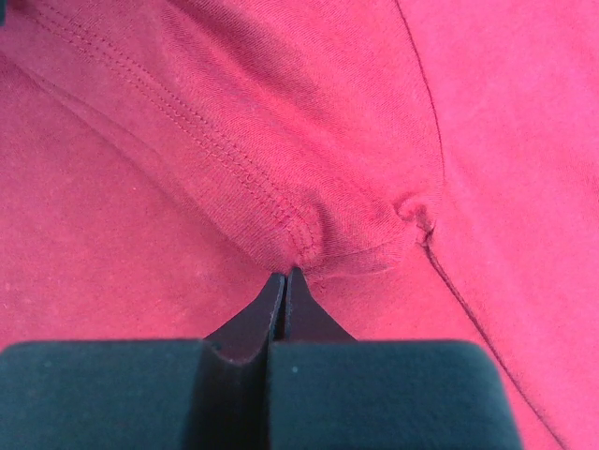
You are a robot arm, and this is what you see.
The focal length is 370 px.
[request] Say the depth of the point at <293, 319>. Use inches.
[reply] 3.6
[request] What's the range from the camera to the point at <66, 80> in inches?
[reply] 5.4
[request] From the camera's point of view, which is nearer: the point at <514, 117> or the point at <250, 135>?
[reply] point at <250, 135>
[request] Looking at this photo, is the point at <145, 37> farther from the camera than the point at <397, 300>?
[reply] no
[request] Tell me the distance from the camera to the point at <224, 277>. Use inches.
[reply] 6.4
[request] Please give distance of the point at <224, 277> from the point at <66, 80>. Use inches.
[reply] 3.9
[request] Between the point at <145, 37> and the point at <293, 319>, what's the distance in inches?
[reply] 4.6
